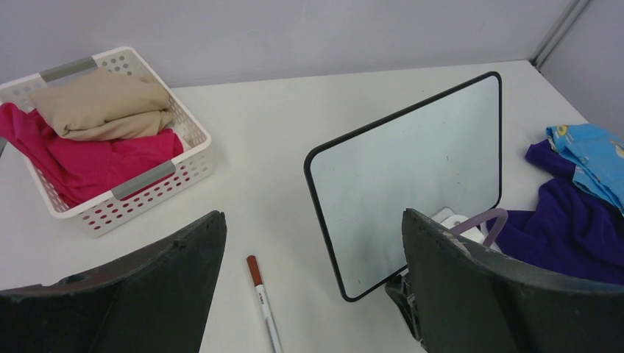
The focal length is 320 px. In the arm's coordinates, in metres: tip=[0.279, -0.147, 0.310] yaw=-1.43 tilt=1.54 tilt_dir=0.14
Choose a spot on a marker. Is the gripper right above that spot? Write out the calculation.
Marker: pixel (252, 261)
Spot straight below the gripper: (296, 342)
Gap right in the picture: about -0.061 m
Gap up in the picture: about 0.097 m
Picture right, in the arm's axes = (cos(yaw), sin(yaw)) = (cos(-1.43), sin(-1.43)) = (0.140, -0.990)
Picture up, in the arm's axes = (-sin(yaw), cos(yaw)) = (0.990, 0.140)
Move = gap right * picture right + gap up * picture up = -0.061 * (0.140, -0.990) + 0.097 * (0.990, 0.140) = (0.087, 0.074) m
New position = tip + move = (0.279, -0.147) + (0.087, 0.074) = (0.366, -0.073) m
Distance to move = sqrt(0.087^2 + 0.074^2) = 0.114 m
Lined up (within 0.02 m)? 0.114 >= 0.02, so no
